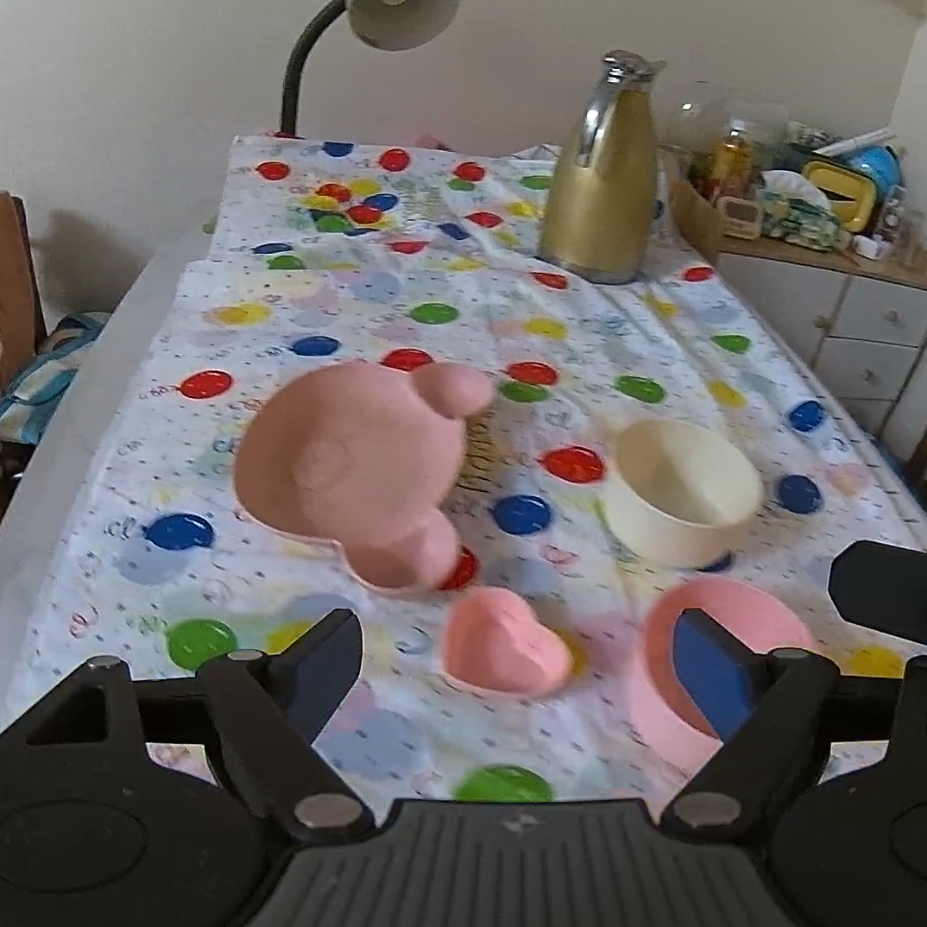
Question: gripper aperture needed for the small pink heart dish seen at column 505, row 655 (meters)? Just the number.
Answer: 0.076

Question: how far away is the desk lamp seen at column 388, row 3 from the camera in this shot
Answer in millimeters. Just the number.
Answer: 638

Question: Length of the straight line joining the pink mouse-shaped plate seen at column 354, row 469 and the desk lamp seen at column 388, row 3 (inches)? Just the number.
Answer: 23.5

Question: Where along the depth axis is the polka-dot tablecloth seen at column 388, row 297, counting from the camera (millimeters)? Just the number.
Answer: 674

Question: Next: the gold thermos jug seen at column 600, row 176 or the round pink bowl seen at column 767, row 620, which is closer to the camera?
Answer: round pink bowl

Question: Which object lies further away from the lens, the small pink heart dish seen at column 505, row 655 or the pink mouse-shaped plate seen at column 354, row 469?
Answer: pink mouse-shaped plate

